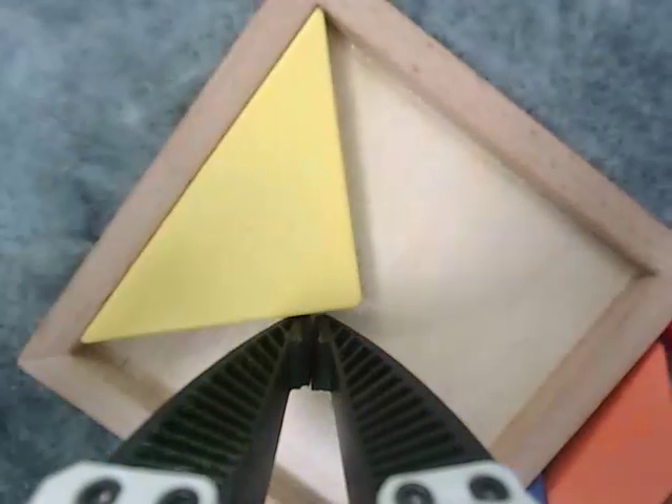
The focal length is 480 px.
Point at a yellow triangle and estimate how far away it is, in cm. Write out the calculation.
Pixel: (253, 221)
Edges: (197, 173), (361, 289)
Span in pixels = sqrt((361 - 197)^2 + (289 - 173)^2) = 201 px
Physical span: about 4.9 cm
Depth = focal length * physical span / span in pixels = 480 * 4.9 / 201 = 11.7 cm
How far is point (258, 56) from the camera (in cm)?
11.2
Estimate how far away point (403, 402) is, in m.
0.09
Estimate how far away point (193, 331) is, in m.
0.13
